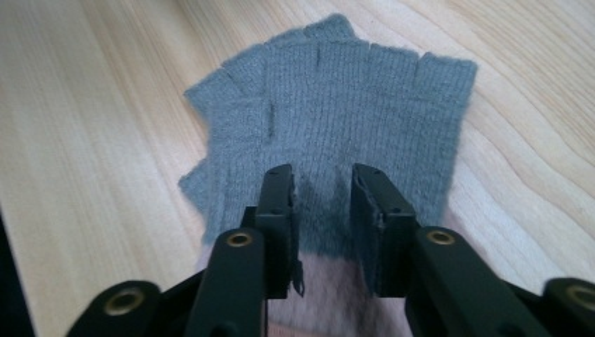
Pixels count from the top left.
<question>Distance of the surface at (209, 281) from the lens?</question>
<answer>5.5 centimeters.</answer>
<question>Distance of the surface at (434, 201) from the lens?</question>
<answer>11.5 centimeters.</answer>
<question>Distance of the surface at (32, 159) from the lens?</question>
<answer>16.5 centimeters.</answer>
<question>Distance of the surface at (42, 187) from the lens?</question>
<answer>16.0 centimeters.</answer>
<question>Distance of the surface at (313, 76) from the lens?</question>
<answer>13.4 centimeters.</answer>
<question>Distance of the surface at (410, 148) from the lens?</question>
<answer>12.3 centimeters.</answer>
